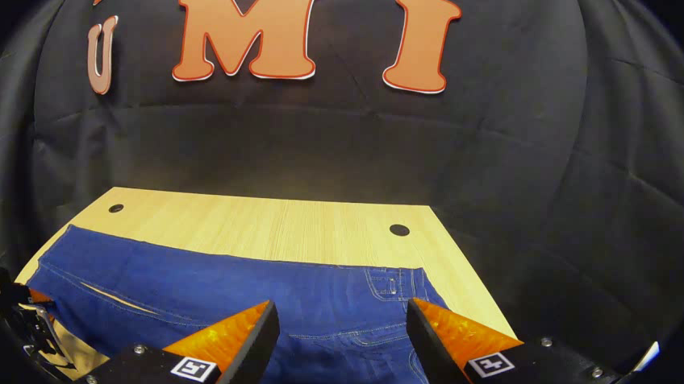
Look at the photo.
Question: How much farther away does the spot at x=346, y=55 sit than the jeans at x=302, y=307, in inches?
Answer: 5.2

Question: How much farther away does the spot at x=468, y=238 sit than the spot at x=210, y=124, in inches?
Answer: 8.0

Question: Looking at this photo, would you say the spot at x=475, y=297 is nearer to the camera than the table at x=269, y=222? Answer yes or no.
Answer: Yes.

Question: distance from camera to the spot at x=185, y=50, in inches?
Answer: 17.8

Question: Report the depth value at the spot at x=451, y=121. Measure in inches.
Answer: 23.4

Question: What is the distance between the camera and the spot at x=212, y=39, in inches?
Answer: 17.6

